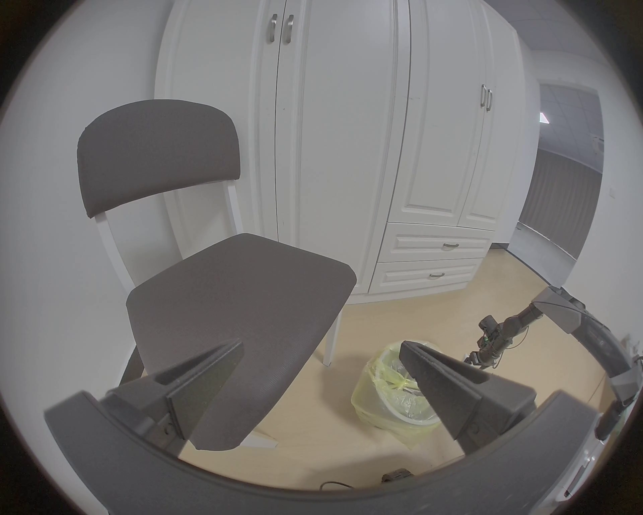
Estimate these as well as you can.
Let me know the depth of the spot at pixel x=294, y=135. 16.9 in
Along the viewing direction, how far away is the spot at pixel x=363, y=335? 28.1 in
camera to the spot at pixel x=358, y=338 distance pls 27.5 in
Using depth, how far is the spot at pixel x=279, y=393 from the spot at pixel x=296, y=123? 23.3 in
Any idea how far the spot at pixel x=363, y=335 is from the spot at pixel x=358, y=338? 1.3 in
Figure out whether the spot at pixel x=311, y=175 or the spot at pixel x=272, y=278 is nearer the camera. the spot at pixel x=272, y=278
